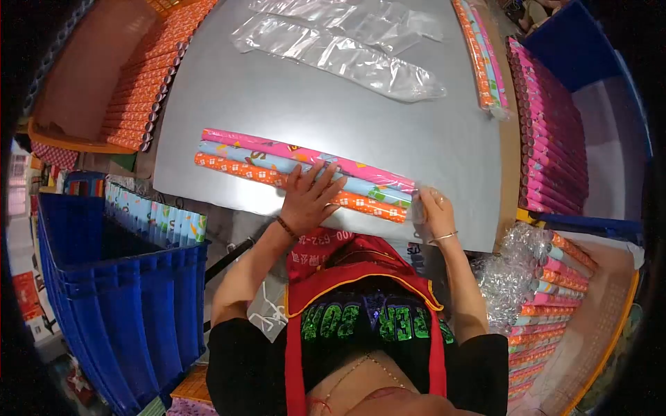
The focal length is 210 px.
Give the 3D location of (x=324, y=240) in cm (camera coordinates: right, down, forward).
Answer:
(-2.2, 6.9, 50.6)

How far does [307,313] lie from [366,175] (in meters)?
0.256

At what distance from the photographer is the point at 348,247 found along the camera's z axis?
523mm

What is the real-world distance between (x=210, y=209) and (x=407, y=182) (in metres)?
1.021

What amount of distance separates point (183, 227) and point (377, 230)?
527 mm

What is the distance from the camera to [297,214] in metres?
0.382

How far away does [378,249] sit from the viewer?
20.93 inches

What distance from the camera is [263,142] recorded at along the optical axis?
391 millimetres

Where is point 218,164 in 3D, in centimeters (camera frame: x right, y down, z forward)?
(-24.5, -9.9, 40.2)

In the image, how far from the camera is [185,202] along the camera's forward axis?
1.007m

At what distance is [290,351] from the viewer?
210 millimetres

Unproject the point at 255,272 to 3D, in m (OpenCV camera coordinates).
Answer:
(-0.142, 0.112, 0.359)

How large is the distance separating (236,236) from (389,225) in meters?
0.849

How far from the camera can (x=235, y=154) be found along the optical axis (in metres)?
0.401

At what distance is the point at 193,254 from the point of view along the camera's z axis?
470 millimetres

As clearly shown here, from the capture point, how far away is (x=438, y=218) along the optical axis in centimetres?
33.6
